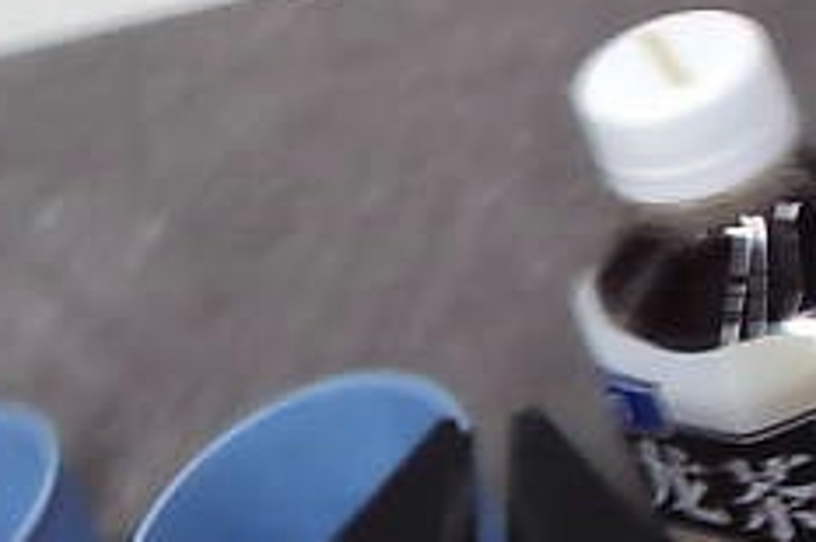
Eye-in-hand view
* **depth of the dark tea bottle seen at [772, 312]:** 24.1 cm
* **width across the white cap seen at [684, 103]:** 3.2 cm
